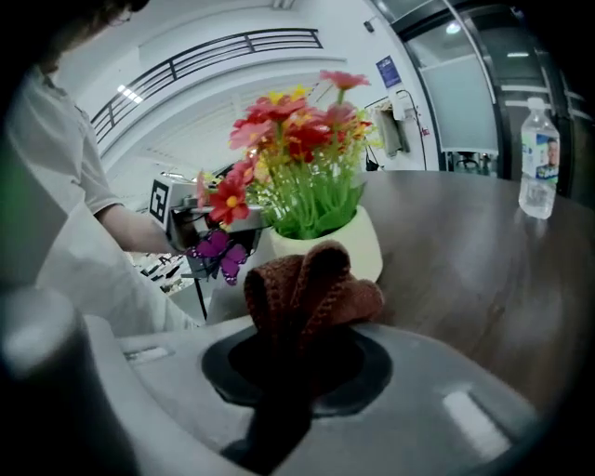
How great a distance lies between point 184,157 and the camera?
113.98 inches

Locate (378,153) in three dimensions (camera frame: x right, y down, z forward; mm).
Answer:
(1385, -1497, 2038)

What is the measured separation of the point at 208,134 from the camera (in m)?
2.569

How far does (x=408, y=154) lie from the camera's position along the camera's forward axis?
5.182ft

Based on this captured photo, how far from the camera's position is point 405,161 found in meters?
1.675

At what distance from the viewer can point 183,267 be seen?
7.754 feet

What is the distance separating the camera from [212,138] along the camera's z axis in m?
2.815

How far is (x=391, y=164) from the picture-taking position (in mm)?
1923

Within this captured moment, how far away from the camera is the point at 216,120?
2.215m

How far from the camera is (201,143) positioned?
2777mm
